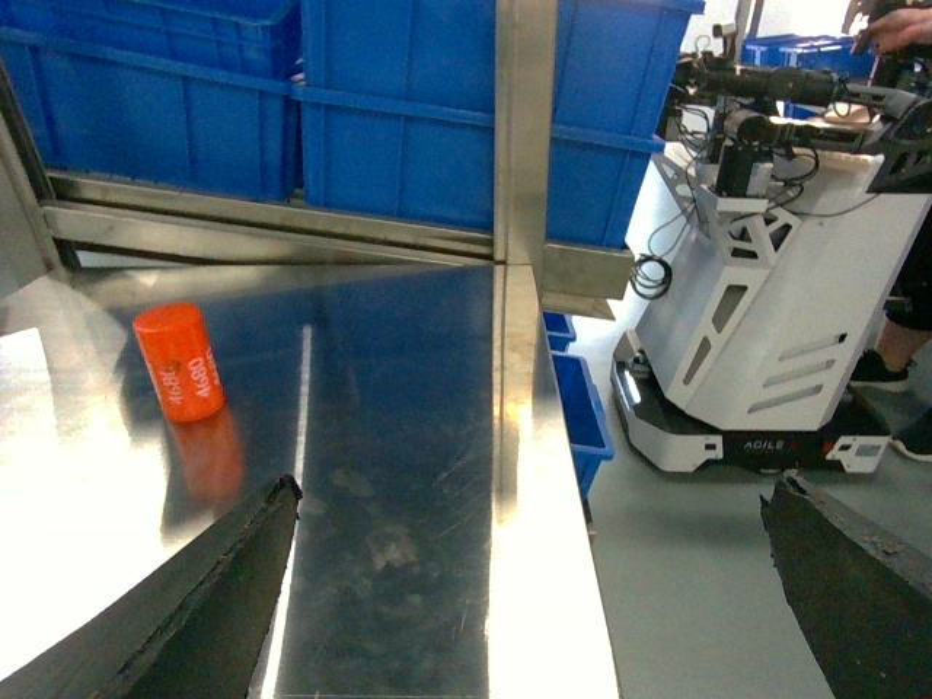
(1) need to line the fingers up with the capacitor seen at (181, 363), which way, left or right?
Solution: Left.
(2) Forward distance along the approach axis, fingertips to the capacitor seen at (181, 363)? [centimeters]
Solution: About 29.5 cm, forward only.
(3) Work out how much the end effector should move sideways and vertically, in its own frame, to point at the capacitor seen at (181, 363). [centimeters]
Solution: Move 23.3 cm to the left and 14.9 cm down.
